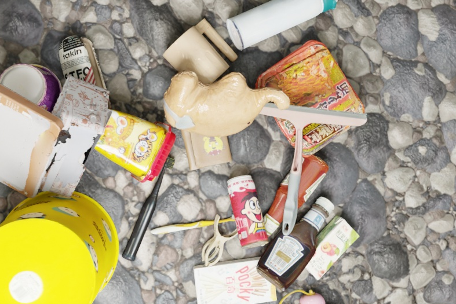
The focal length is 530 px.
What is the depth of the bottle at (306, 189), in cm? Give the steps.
Edge pixels: (323, 160), (264, 226)
Real size across the view ~ 17.4 cm
Apparent size = sqrt((323 - 264)**2 + (226 - 160)**2) = 89 px
Depth = focal length * real size / apparent size = 530 * 17.4 / 89 = 103.6 cm
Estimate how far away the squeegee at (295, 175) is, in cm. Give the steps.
Edge pixels: (365, 113), (283, 233)
Real size across the view ~ 27.1 cm
Apparent size = sqrt((365 - 283)**2 + (233 - 113)**2) = 145 px
Depth = focal length * real size / apparent size = 530 * 27.1 / 145 = 99.1 cm
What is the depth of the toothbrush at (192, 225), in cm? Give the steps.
Edge pixels: (150, 232), (234, 217)
Real size across the view ~ 16.8 cm
Apparent size = sqrt((234 - 150)**2 + (232 - 217)**2) = 85 px
Depth = focal length * real size / apparent size = 530 * 16.8 / 85 = 104.8 cm
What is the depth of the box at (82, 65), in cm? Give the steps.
Edge pixels: (64, 38), (105, 89)
Real size across the view ~ 12.4 cm
Apparent size = sqrt((105 - 64)**2 + (89 - 38)**2) = 65 px
Depth = focal length * real size / apparent size = 530 * 12.4 / 65 = 101.1 cm
